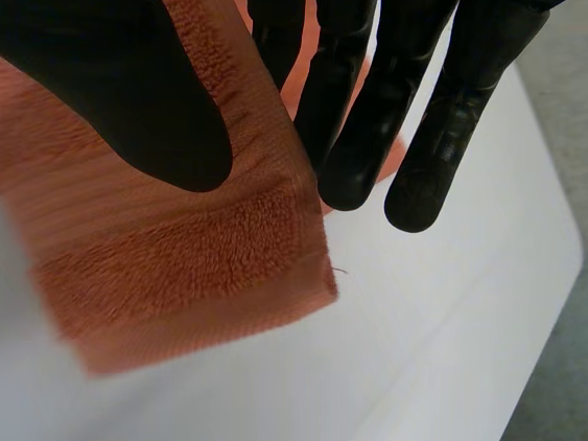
ok so the point at (369, 390) and the point at (255, 360), which one is further away from the camera in this shot the point at (369, 390)
From the point at (369, 390), how far is the point at (181, 366)? Give it in centimetres. around 13.6 cm
which one closer to camera, the point at (487, 412) or the point at (401, 392)? the point at (401, 392)
Roughly how far is the point at (255, 360) from the point at (481, 171) in the actual scene? Give it in centimetres. around 33.8 cm
